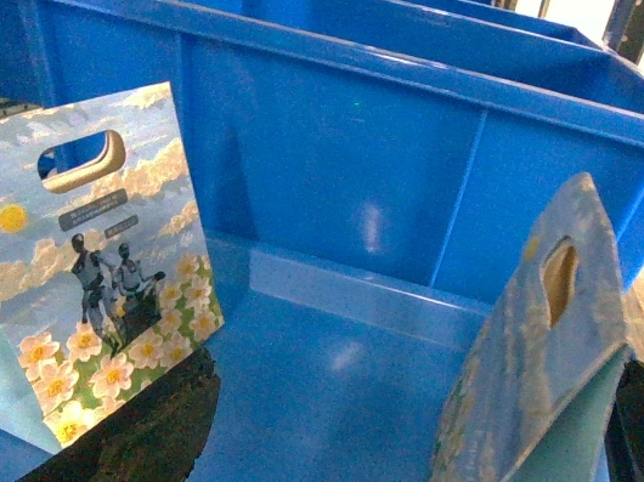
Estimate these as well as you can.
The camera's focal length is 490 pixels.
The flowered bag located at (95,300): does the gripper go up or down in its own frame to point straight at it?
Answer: down
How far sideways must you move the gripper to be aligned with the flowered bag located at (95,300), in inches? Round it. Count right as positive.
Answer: -6
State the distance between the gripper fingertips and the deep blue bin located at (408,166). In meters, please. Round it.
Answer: 0.21
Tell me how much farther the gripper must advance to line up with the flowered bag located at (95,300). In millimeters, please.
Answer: 113
